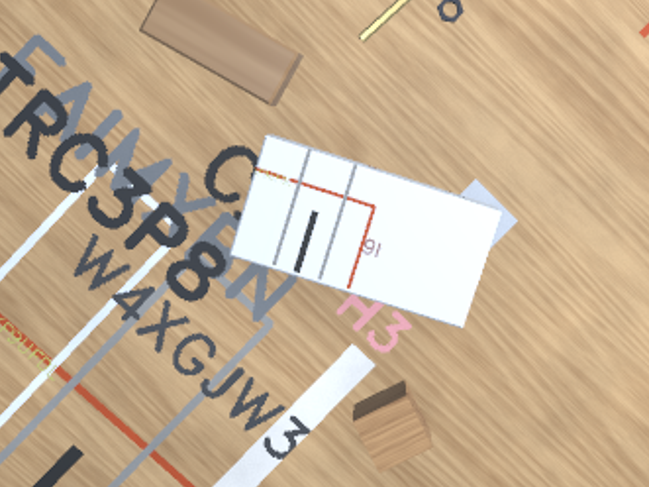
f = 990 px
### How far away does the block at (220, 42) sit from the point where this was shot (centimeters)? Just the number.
39.6

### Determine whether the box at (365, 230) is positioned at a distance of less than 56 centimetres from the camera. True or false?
true

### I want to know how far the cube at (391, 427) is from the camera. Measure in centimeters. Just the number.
41.4

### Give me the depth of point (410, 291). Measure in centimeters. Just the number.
40.5

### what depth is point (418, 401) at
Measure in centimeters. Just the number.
43.8

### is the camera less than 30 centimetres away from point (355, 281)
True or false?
false

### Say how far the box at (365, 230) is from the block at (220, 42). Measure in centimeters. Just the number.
9.4

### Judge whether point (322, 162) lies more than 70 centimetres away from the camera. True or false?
false

